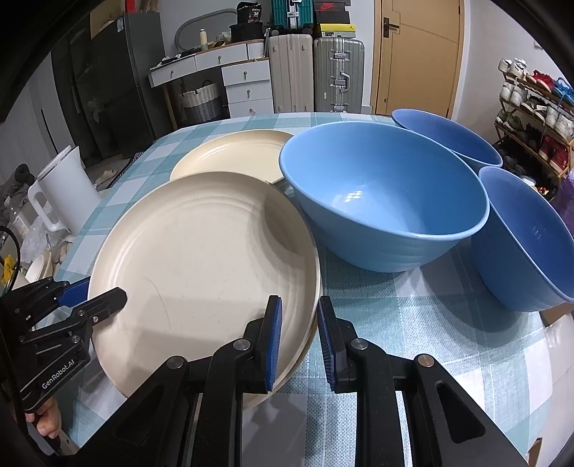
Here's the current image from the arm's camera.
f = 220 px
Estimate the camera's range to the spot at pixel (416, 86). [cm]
The depth is 171.5 cm.
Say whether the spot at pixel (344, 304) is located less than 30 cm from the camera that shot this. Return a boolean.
true
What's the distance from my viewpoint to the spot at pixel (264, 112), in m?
About 1.674 m from the camera.
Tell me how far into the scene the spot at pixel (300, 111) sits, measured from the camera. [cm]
165.7 cm or so.
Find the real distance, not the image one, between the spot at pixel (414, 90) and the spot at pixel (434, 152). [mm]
Around 2585 mm, point to point.
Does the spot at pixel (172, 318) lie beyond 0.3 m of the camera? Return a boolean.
false
